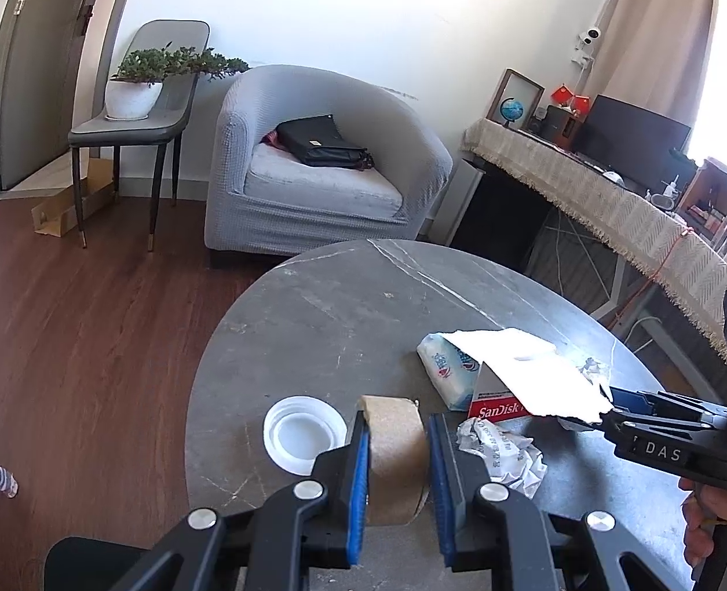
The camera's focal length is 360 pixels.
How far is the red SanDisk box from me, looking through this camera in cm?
approx. 17.7 cm

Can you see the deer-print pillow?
nope

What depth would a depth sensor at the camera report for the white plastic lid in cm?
approx. 16.1 cm

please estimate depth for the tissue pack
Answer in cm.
approx. 21.3 cm

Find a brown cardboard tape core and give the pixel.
x=394, y=459

